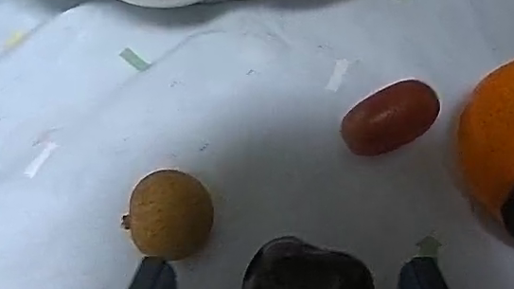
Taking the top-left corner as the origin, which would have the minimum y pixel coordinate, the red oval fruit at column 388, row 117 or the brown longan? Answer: the red oval fruit
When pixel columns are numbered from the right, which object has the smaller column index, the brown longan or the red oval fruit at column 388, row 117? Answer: the red oval fruit
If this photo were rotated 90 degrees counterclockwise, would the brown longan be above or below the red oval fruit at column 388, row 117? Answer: below
